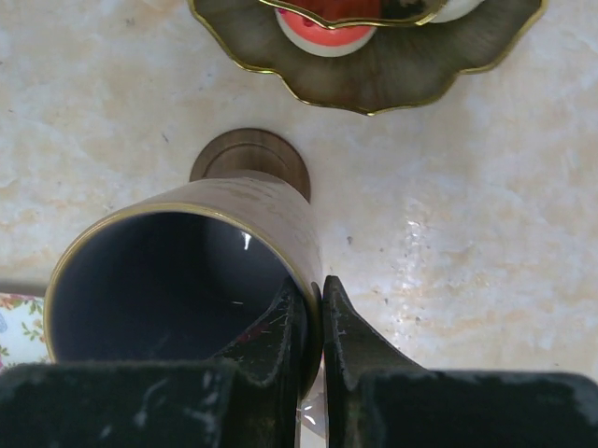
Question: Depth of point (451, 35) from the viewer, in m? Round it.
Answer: 0.26

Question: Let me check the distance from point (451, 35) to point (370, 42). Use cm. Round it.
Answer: 5

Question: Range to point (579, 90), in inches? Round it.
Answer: 11

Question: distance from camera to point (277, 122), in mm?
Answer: 298

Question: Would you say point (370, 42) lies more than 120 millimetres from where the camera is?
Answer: Yes.

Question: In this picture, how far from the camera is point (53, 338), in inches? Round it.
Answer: 5

